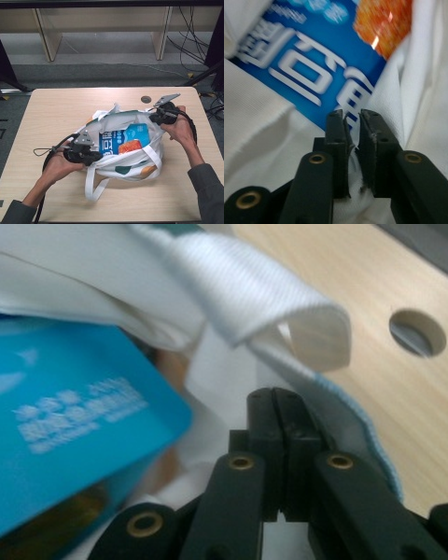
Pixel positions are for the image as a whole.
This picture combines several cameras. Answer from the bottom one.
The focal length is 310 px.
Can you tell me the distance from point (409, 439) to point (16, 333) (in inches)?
9.05

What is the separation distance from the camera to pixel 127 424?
4.05 inches

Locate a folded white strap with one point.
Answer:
[262, 302]

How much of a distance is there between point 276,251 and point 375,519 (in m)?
0.279

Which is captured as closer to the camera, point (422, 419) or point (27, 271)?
point (27, 271)

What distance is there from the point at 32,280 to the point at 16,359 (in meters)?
0.044

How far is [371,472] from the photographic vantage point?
0.063 metres

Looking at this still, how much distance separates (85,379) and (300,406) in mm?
76

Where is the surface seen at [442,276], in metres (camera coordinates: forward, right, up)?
(0.273, 0.207, 0.110)

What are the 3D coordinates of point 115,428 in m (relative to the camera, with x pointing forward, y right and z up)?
(0.101, -0.035, -0.012)

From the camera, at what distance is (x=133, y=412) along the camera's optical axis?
0.351 ft

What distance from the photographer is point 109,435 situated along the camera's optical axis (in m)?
0.099

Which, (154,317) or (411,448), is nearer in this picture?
(154,317)

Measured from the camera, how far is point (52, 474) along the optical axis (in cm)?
8.7

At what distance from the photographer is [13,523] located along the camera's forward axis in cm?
7.8

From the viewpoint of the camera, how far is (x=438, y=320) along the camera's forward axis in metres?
0.250

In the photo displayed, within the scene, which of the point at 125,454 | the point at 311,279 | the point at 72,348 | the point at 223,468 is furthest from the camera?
the point at 311,279

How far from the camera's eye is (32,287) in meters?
0.134
